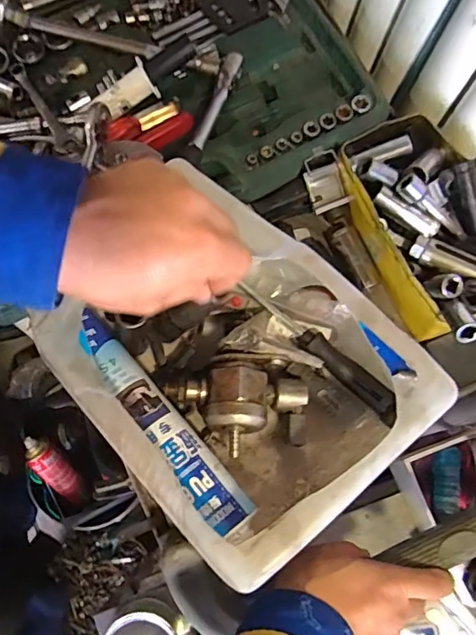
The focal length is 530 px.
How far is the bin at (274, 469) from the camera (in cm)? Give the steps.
Endpoints: (175, 163), (435, 423)
Physical size ~ 27.6 cm
Apparent size = sqrt((435 - 175)**2 + (423 - 163)**2) = 368 px
Depth = focal length * physical size / apparent size = 530 * 27.6 / 368 = 39.8 cm
